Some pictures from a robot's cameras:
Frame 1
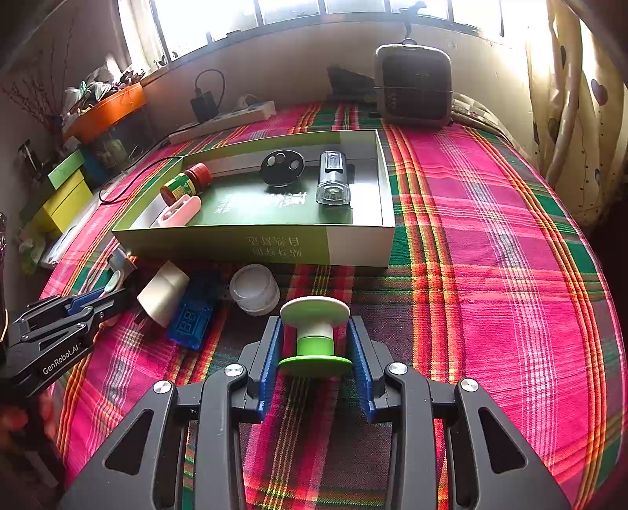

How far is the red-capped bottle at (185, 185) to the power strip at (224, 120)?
293 mm
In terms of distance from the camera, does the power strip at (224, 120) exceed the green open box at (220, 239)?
yep
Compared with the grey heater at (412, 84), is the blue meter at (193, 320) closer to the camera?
yep
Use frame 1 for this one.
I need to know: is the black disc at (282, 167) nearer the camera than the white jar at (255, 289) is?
nope
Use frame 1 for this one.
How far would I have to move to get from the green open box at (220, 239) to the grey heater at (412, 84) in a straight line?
326 mm
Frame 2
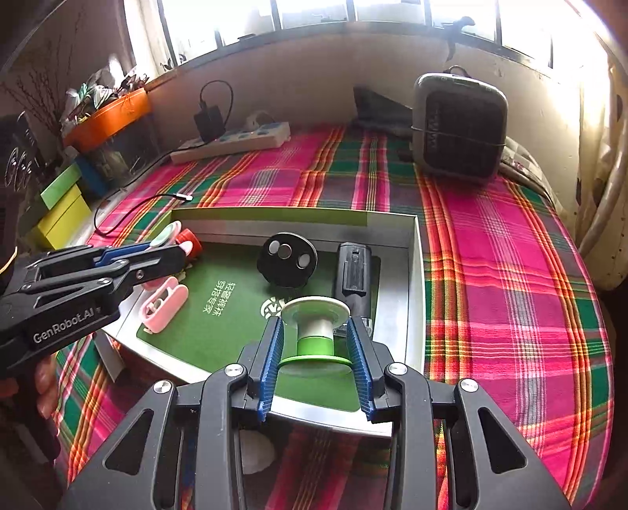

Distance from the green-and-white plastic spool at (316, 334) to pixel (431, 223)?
169 mm
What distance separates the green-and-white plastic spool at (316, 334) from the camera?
104 mm
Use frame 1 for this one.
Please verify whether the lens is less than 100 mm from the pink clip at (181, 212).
nope
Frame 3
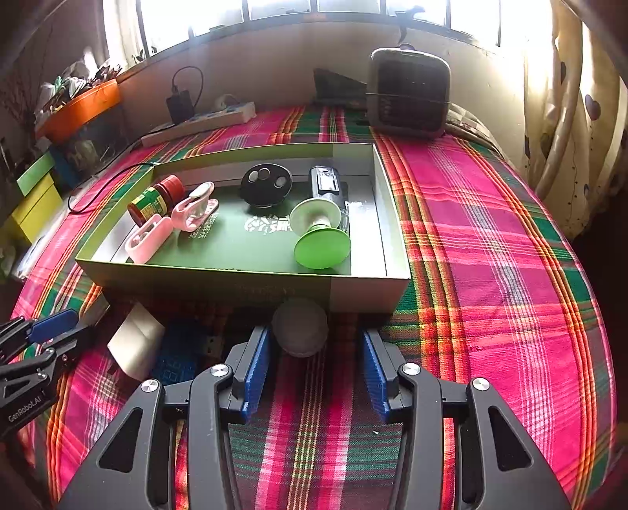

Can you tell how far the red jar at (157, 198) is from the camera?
183 mm
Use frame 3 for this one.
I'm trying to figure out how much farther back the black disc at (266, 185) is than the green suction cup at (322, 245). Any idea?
55 mm
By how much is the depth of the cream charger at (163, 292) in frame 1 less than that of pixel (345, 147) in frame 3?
59 mm
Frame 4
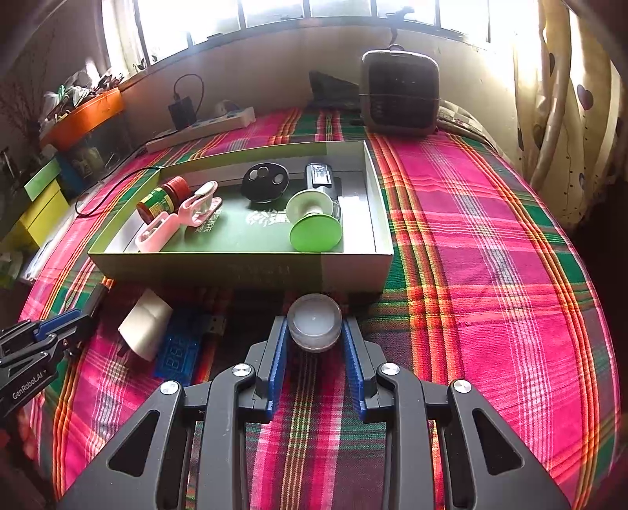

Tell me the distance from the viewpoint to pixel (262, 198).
205 mm
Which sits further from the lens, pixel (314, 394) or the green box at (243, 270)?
the green box at (243, 270)
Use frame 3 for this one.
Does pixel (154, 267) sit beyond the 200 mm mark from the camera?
nope
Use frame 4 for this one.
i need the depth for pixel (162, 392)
61 mm
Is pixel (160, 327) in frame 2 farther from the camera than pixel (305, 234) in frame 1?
yep
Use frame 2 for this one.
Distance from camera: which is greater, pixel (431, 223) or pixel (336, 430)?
pixel (431, 223)
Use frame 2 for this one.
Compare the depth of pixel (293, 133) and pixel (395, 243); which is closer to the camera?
pixel (395, 243)
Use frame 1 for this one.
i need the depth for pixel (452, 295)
129 mm
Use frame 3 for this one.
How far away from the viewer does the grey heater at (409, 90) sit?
239 mm
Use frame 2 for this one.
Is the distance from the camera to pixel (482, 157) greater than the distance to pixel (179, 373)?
yep
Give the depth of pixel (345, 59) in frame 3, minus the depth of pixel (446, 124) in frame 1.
66 mm
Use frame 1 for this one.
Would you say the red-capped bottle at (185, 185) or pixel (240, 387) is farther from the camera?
the red-capped bottle at (185, 185)
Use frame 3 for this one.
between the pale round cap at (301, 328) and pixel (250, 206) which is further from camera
pixel (250, 206)
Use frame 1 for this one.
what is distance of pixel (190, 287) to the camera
146 mm
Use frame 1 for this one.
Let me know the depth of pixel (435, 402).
63 mm
